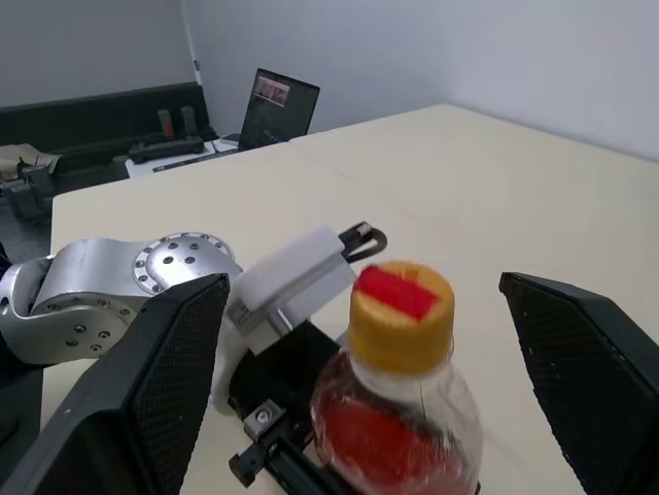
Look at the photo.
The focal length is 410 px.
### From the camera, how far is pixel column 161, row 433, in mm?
64

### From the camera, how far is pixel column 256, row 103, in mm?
1075

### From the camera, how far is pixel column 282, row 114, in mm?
1006

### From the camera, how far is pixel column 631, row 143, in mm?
614

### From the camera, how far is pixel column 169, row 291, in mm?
84

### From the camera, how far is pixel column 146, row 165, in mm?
1090

